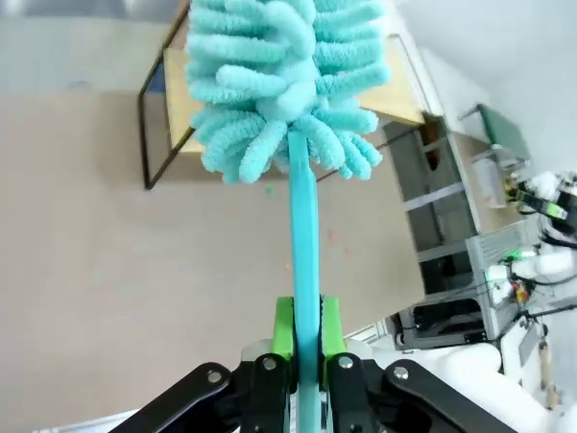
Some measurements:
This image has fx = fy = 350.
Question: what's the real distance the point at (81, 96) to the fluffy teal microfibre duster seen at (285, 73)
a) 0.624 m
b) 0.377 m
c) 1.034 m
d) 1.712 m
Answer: a) 0.624 m

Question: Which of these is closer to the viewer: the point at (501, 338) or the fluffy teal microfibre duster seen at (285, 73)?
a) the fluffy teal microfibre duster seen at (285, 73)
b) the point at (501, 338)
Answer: a) the fluffy teal microfibre duster seen at (285, 73)

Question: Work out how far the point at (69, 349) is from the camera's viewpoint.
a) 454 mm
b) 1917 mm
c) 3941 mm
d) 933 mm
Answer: a) 454 mm

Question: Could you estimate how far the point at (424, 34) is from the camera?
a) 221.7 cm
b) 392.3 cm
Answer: a) 221.7 cm

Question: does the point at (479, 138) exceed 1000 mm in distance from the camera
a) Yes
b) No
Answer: a) Yes

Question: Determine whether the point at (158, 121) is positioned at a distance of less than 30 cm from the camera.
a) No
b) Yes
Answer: a) No

